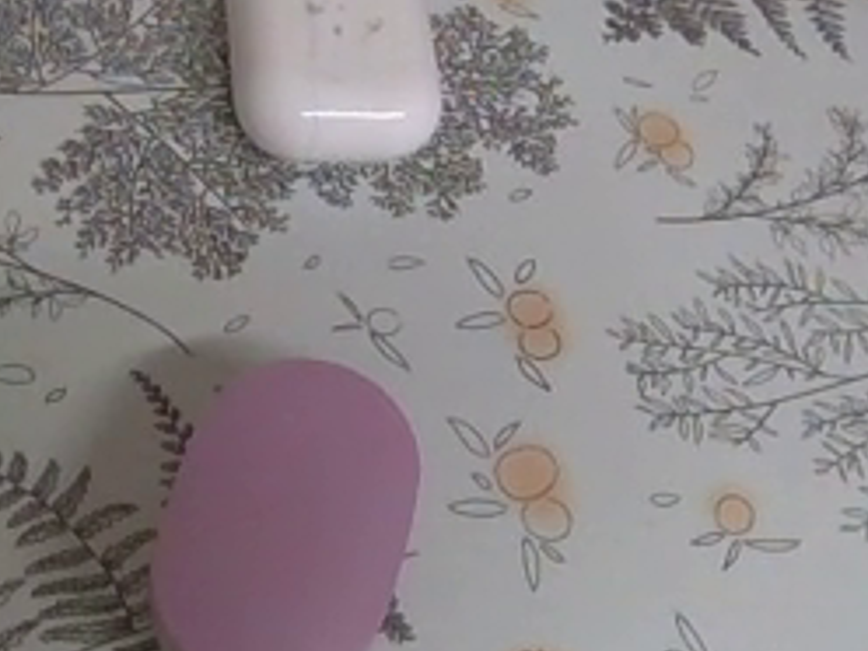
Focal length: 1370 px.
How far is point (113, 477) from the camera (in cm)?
25.0
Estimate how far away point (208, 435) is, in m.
0.232
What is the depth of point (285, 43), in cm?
28.3
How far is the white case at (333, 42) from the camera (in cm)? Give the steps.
Actual size: about 4.3 cm
Opposite edges: (231, 47), (430, 39)
Size in the image = sqrt((430 - 231)^2 + (47 - 39)^2) = 199 px
Depth = focal length * actual size / size in the image = 1370 * 4.3 / 199 = 29.6 cm
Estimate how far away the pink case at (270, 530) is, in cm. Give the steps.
Actual size: about 3.9 cm
Opposite edges: (170, 497), (395, 572)
Size in the image = sqrt((395 - 170)^2 + (572 - 497)^2) = 237 px
Depth = focal length * actual size / size in the image = 1370 * 3.9 / 237 = 22.5 cm
